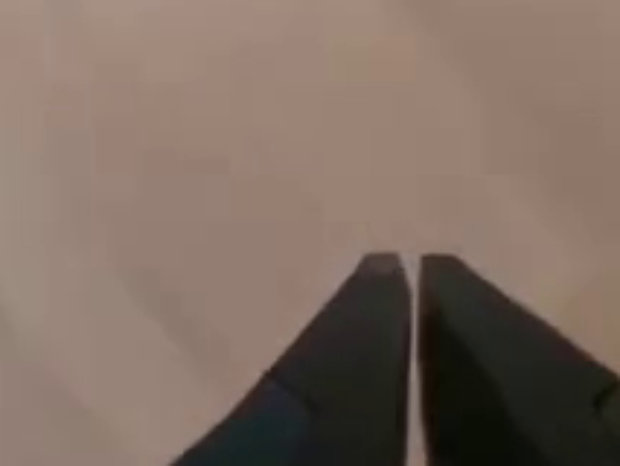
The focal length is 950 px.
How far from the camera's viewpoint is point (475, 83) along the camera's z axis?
0.164m

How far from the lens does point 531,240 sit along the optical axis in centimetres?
17.1

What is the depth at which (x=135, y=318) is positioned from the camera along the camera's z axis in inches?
6.99

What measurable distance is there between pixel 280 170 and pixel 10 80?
51 millimetres

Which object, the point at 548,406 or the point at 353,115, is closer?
the point at 548,406

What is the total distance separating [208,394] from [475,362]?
0.363ft

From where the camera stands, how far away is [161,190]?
0.561ft

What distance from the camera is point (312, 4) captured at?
0.529 ft

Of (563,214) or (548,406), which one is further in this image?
(563,214)

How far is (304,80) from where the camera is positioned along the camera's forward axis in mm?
165

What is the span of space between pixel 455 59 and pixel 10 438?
11.0cm

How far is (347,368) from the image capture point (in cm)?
7.5

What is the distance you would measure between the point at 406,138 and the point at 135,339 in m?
0.062

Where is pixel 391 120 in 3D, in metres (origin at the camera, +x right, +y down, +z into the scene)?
(0.014, -0.020, 0.166)

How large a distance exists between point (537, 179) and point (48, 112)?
88mm

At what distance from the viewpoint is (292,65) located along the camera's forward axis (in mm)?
164

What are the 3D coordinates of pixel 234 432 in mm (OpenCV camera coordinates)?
(-5, 13, 66)

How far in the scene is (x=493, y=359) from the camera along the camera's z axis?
7.7 centimetres

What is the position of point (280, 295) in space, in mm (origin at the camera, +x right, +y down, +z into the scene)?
(-5, 11, 175)

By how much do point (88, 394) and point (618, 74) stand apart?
0.113 meters
